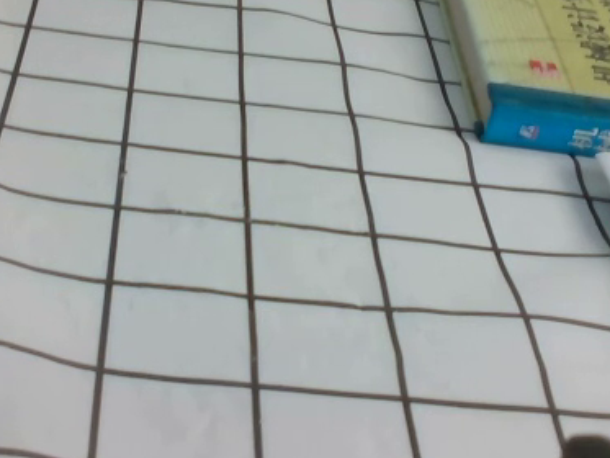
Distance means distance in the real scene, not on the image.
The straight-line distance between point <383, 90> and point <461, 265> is 112 millimetres.
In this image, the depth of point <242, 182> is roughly 379 millimetres.
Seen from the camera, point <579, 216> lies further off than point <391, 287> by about 55 millimetres.
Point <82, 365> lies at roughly 294 millimetres from the camera.
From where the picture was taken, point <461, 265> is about 370 millimetres away.
